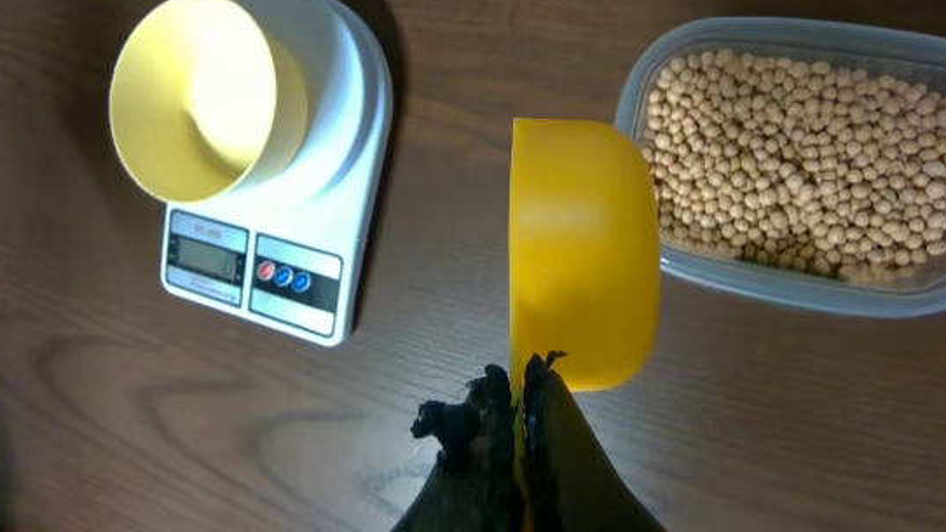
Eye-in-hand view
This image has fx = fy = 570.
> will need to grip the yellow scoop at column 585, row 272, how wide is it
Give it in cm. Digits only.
3
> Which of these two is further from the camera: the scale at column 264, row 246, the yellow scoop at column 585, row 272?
scale
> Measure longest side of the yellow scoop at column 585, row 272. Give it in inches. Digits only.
2
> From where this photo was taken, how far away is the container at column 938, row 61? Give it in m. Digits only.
0.23
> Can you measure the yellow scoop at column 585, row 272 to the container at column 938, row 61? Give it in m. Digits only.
0.22
